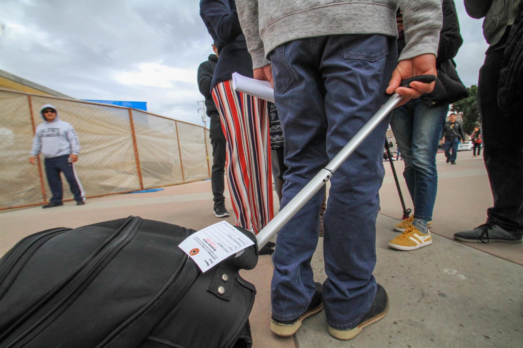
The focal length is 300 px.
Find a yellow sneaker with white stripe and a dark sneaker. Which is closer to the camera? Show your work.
Yellow sneaker with white stripe: at (411, 240), depth ≈ 125.5 cm
Dark sneaker: at (367, 318), depth ≈ 81.2 cm
Depths: 81.2 < 125.5
Closer: dark sneaker
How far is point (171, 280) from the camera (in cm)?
51.8
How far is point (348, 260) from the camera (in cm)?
78.6
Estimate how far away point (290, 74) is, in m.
0.829
